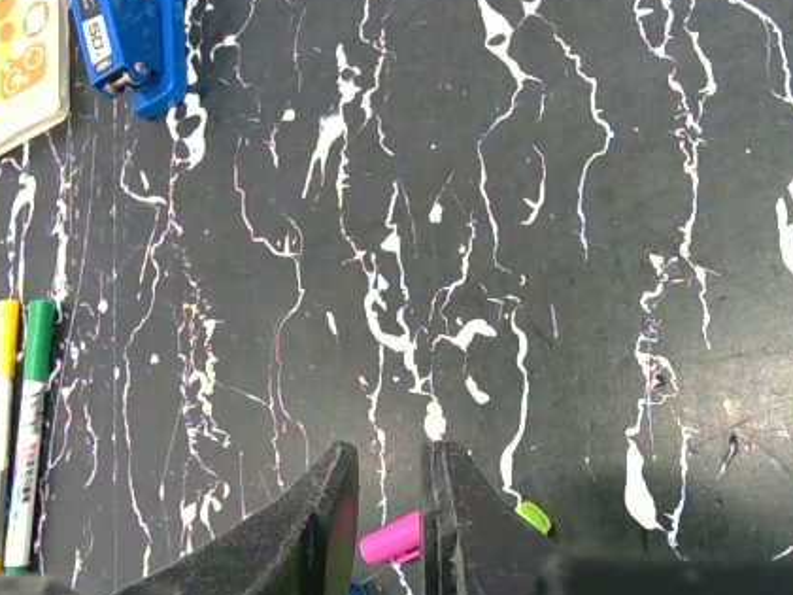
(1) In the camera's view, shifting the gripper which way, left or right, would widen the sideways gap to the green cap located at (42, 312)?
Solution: right
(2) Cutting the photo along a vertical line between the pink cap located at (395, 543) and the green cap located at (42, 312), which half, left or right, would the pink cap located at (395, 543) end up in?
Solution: right
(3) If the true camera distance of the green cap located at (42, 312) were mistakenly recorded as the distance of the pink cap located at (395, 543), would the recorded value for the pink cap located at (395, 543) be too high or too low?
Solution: too high
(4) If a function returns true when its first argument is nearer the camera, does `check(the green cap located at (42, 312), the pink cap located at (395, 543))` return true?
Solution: no
